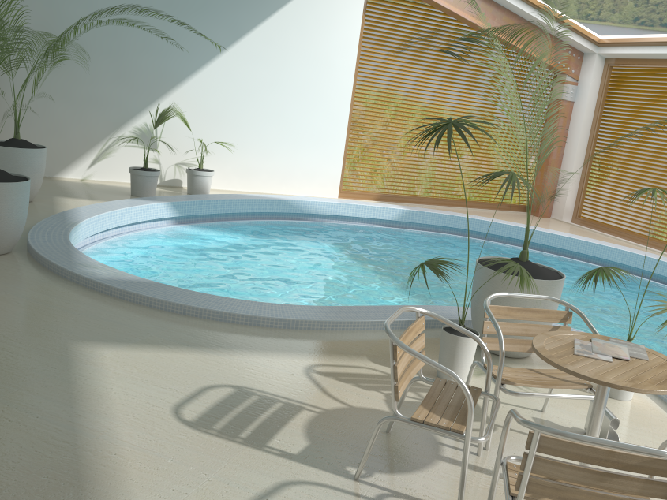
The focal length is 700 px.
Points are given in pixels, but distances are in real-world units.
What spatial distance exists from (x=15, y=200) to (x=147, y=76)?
4.84 m

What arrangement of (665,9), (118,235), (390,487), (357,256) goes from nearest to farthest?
(390,487), (118,235), (357,256), (665,9)

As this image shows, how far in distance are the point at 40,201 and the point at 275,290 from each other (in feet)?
11.1

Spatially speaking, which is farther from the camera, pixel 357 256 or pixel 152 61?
pixel 152 61

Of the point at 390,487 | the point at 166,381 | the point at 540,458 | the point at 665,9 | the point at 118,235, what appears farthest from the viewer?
the point at 665,9

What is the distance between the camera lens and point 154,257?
7.60m

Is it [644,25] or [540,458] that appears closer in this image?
[540,458]

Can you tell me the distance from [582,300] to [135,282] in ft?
17.3

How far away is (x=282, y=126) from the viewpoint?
11175 mm

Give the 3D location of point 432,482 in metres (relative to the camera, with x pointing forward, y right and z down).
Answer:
(3.26, 0.47, 1.09)

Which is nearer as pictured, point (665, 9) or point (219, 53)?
point (219, 53)

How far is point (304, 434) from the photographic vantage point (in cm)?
356

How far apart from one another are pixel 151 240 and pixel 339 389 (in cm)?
478

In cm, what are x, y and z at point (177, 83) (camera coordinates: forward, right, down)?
(1043, -229, -246)

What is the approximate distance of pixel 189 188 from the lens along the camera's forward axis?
1034 cm

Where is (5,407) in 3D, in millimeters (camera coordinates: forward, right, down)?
(3467, -1602, 770)

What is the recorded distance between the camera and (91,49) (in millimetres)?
9886

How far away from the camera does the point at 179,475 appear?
307 cm

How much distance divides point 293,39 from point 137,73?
2413 mm

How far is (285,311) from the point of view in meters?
5.24

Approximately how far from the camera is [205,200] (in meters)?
9.63

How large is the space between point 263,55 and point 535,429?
30.7ft

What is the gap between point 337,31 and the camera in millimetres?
11121
